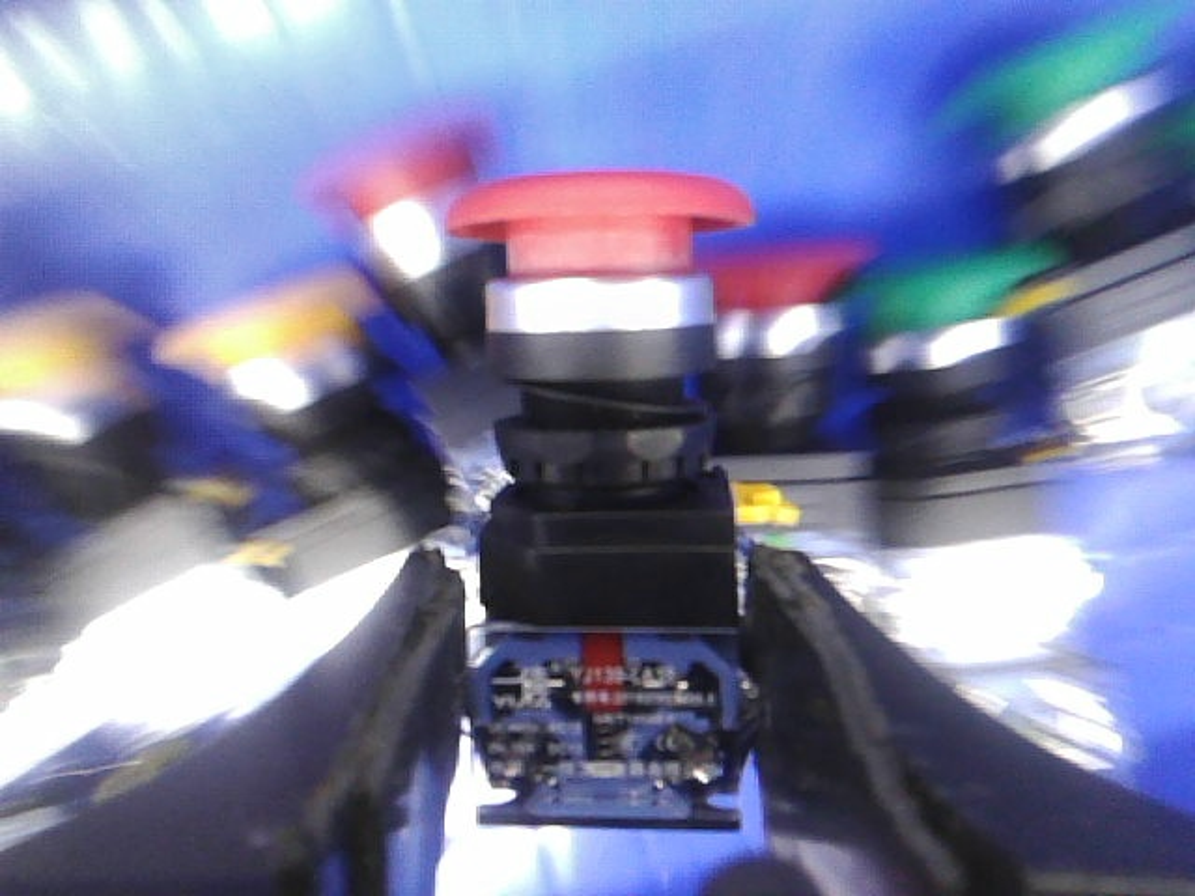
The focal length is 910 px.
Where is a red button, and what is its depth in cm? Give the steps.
Location: (587, 223)
Endpoints: (449, 226), (753, 219)
Span in the image = sqrt((753 - 449)^2 + (226 - 219)^2) = 304 px
Real span ≈ 3.8 cm
Depth = focal length * real span / span in the image = 910 * 3.8 / 304 = 11.4 cm
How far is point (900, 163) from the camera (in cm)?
21.3
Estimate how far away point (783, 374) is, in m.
0.19
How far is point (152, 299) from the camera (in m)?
0.21
